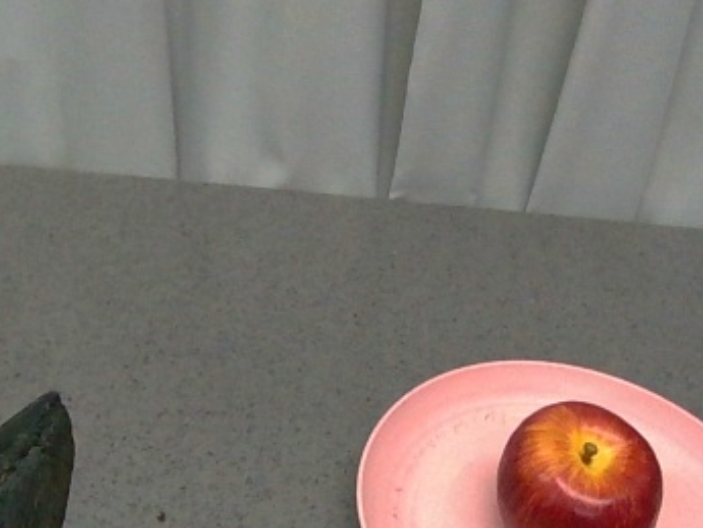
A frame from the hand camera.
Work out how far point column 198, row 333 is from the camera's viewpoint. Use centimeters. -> Around 57.3 cm.
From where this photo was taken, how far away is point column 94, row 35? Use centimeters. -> Around 69.8 cm.
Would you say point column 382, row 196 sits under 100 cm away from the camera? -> Yes.
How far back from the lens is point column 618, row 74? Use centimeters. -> Around 67.9 cm.
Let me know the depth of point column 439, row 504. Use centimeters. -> Around 44.8 cm.
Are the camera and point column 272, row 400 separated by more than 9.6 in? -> Yes.
